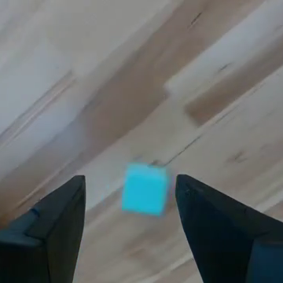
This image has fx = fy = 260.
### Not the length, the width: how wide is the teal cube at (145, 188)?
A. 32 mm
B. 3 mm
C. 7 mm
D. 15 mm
A.

